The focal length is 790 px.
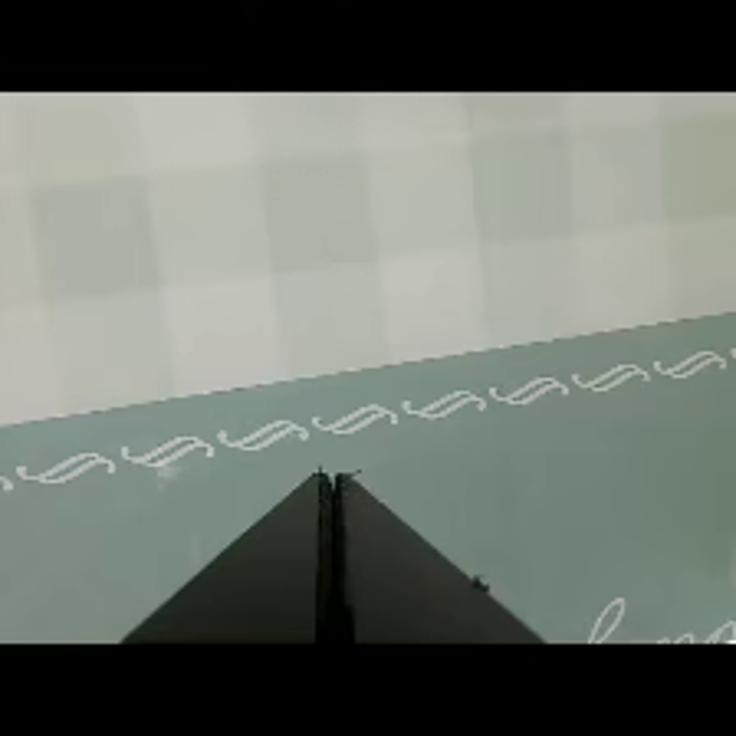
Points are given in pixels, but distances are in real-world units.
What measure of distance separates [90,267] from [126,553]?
0.101 metres

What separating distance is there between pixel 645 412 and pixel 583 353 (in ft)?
0.121

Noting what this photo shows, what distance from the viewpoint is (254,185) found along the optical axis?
0.895 feet

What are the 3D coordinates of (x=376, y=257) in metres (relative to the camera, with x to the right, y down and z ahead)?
(0.012, -0.044, 0.283)

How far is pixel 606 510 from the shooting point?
0.316 m

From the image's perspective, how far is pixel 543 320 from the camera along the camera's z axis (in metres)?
0.300

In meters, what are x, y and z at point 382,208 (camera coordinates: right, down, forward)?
(0.014, -0.061, 0.281)

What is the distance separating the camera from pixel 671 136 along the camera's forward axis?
0.299m

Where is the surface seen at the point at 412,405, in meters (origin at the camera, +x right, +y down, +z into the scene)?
(0.026, 0.009, 0.295)

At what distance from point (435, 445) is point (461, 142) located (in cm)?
11.1

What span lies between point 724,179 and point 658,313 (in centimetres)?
5.7

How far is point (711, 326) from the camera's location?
12.50 inches

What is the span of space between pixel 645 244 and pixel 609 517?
0.109 metres

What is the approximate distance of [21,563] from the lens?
0.273 meters

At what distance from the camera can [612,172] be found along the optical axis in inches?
11.67

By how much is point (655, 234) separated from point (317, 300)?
0.134 m

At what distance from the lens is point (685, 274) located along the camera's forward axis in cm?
30.8

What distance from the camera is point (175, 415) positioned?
278mm
